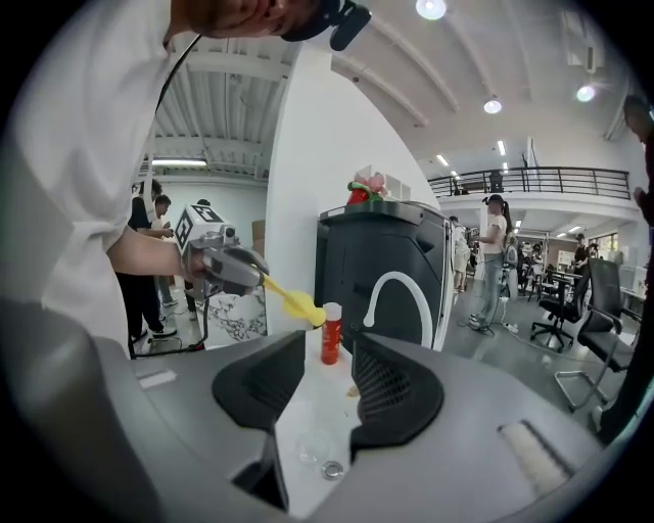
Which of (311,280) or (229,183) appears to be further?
(229,183)

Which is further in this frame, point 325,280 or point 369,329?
point 325,280

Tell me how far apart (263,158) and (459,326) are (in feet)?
14.021

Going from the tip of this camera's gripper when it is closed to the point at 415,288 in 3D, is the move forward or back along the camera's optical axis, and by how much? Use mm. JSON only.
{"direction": "forward", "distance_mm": 128}

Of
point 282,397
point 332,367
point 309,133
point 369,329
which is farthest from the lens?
point 309,133

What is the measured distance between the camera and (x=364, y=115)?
1.706 m

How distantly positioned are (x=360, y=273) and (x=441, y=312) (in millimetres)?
473

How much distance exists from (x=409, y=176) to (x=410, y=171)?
0.144 metres

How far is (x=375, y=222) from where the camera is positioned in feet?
1.727

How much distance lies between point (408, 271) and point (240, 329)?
1.078 metres

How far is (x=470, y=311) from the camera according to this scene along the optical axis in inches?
74.33

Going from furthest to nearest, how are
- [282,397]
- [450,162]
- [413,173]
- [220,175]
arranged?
[450,162] > [220,175] > [413,173] > [282,397]

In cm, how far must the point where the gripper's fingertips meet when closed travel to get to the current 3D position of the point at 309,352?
52.9

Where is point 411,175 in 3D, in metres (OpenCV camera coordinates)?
(1.461, -1.499, 2.414)

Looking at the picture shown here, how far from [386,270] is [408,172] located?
267.9 centimetres

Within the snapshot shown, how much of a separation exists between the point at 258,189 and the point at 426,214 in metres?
4.424

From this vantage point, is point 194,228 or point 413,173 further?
point 413,173

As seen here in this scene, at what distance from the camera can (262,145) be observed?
6.906 feet

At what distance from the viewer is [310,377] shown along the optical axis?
1.425 feet

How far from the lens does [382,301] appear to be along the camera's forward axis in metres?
0.505

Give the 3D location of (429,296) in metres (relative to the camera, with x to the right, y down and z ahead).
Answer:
(0.396, 0.157, 0.545)

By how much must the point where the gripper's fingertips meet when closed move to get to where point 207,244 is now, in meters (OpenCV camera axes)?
(-0.190, -0.074, 0.101)

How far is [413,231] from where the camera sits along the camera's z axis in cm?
46.8

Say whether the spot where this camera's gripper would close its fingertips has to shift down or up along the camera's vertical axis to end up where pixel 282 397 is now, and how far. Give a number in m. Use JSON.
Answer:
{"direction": "down", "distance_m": 0.030}

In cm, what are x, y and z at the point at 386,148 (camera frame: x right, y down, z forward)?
(86.6, -168.9, 201.3)

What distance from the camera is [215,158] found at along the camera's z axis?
2.418 metres

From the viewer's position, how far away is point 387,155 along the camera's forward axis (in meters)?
2.025
